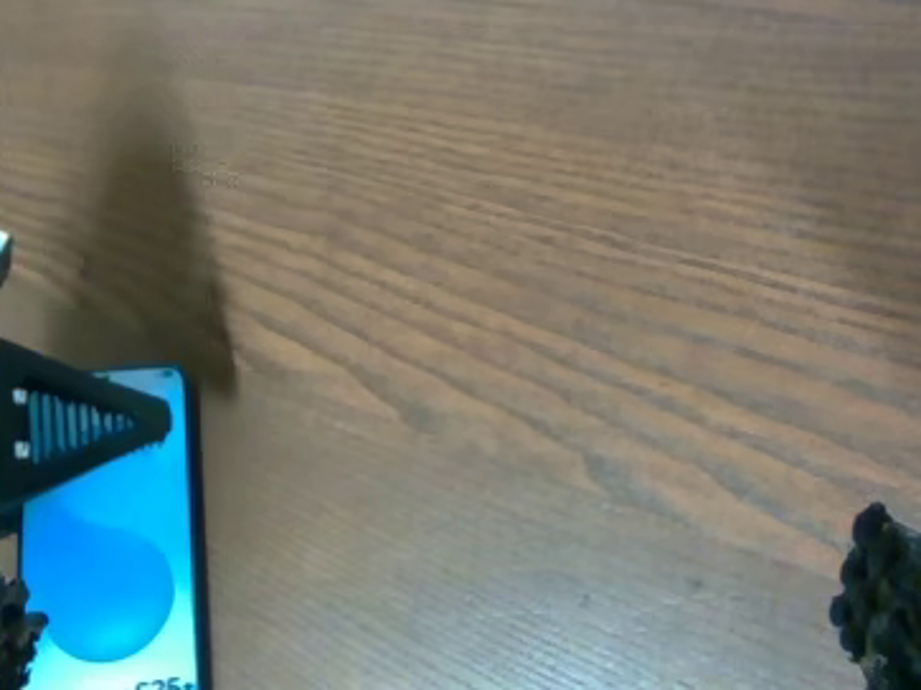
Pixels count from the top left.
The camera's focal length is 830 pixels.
What's the forward offset of the phone seen at (112, 536) from the fingertips along the tool axis?
=> That'd be 20.9 centimetres.
With respect to the gripper, is the phone seen at (112, 536) located on the left or on the right?
=> It's left for the phone seen at (112, 536).
